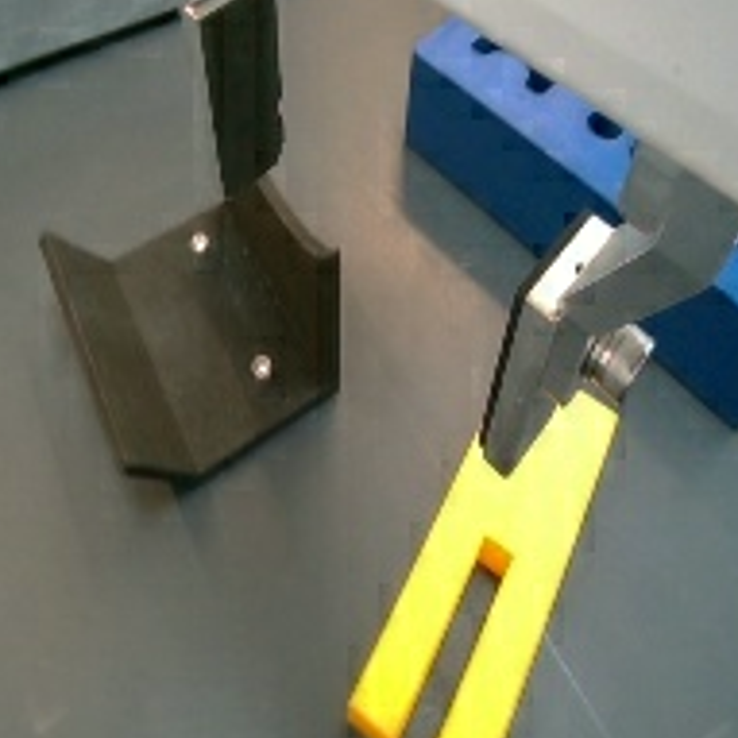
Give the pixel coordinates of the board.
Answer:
(608,214)

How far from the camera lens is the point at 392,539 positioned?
0.889ft

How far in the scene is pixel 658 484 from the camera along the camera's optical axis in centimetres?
29.1

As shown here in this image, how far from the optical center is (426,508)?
10.99 inches

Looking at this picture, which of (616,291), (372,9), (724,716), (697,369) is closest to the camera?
(616,291)

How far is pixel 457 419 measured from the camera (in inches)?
11.91

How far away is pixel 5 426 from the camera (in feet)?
0.939

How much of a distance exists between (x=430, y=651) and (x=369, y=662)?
1.19 inches

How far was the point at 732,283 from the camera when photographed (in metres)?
0.283

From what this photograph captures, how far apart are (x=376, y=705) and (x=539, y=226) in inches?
8.58

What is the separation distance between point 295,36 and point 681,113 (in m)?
0.422

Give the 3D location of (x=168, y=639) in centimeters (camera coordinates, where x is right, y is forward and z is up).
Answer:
(-8.4, 24.5, -8.5)

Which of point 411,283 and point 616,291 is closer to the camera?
point 616,291

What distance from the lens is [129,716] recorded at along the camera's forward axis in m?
0.230

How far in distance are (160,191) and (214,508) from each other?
170mm

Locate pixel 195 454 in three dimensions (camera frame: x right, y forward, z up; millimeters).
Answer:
(-81, 277, -30)

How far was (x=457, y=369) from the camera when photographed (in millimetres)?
316

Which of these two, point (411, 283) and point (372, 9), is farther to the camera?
point (372, 9)
